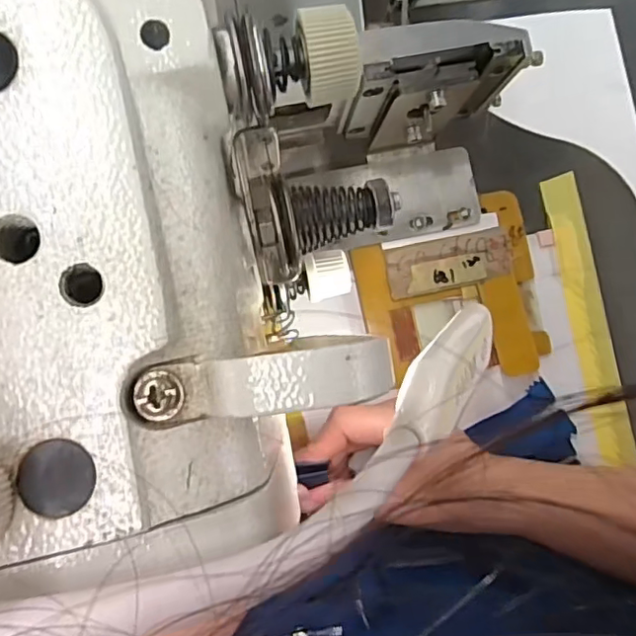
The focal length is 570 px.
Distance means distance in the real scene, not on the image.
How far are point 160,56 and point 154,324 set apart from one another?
0.051 m

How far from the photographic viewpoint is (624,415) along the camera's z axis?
374 mm

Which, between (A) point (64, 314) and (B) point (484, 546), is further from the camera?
(B) point (484, 546)

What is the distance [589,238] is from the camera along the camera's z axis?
1.233 ft

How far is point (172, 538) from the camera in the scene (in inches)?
4.73

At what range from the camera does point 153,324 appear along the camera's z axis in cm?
10.0

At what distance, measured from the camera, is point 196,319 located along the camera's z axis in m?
0.106

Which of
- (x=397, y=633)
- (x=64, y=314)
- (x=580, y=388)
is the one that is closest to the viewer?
(x=64, y=314)

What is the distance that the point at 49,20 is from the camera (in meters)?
0.100

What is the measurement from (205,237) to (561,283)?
0.321 m

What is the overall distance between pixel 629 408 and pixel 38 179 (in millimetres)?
384

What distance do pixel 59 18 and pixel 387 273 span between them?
0.275 meters

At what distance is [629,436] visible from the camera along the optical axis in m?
0.374

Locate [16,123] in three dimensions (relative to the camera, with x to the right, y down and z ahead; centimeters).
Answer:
(-5.3, -3.4, 9.8)

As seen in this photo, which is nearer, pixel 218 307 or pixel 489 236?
pixel 218 307

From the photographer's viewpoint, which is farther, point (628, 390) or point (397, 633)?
point (628, 390)

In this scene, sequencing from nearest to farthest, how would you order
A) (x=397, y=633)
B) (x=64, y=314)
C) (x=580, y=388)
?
1. (x=64, y=314)
2. (x=397, y=633)
3. (x=580, y=388)

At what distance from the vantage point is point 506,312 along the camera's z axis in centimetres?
35.9

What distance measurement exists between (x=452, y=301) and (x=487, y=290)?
22 mm

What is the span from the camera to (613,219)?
37.7cm

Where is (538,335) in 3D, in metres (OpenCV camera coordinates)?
(0.142, 0.011, 0.370)

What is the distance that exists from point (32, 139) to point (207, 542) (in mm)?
89

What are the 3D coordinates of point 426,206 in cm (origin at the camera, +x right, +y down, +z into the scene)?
(6.8, -7.0, 35.8)
